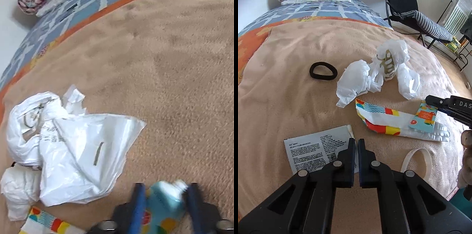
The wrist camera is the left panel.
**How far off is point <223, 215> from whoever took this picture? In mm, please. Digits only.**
91

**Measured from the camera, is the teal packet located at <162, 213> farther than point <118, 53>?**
no

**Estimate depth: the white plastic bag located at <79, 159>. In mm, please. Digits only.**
148

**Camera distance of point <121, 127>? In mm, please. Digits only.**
141

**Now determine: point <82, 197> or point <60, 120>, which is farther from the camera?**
point <60, 120>

